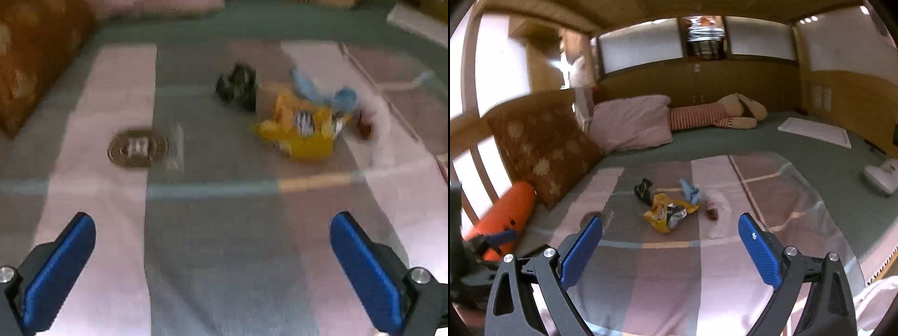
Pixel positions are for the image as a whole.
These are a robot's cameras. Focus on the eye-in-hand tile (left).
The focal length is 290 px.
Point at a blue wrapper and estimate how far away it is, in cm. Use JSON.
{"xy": [345, 99], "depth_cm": 37.4}
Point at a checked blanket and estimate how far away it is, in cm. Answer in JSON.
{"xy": [214, 278], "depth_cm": 24.5}
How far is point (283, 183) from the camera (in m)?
0.335
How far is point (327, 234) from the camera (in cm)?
27.9
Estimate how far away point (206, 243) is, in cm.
27.5
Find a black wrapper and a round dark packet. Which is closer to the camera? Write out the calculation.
Black wrapper: at (236, 86), depth ≈ 42.2 cm
Round dark packet: at (139, 148), depth ≈ 37.2 cm
Depths: 37.2 < 42.2
Answer: round dark packet
